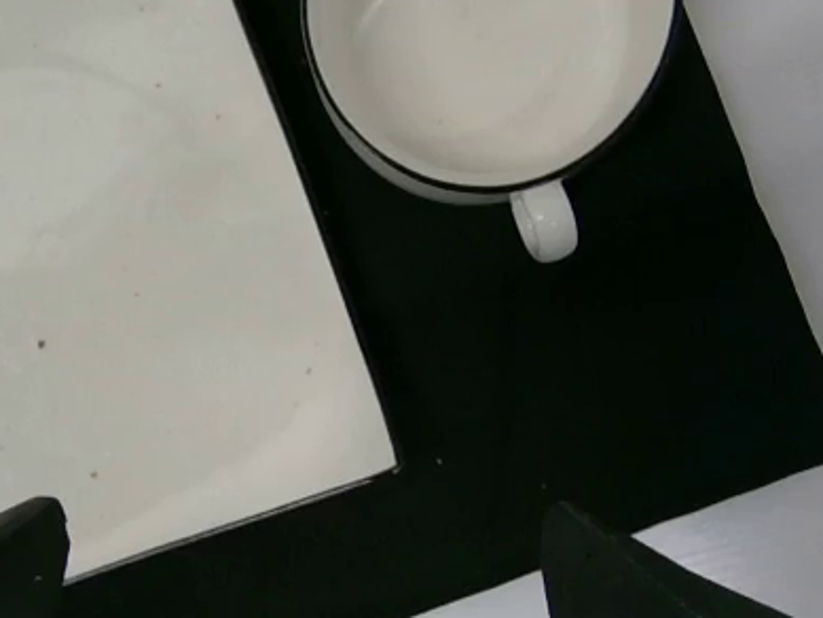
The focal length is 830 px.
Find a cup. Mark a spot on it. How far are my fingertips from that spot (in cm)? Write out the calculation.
Where the fingertips would meet: at (299, 519), depth ~ 14.9 cm
Cup: at (489, 47), depth ~ 27.1 cm
Ahead = object depth - fingertip depth = 27.1 - 14.9 = 12.2 cm
Right of the fingertips ~ 5.7 cm
Down from the fingertips ~ -13.9 cm
Straight-line distance = sqrt(ahead**2 + right**2 + down**2) = sqrt(12.2**2 + 5.7**2 + (-13.9)**2) = 19.4 cm
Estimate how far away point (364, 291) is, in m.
0.296
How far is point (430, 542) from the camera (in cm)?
30.8
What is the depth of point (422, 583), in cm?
31.1
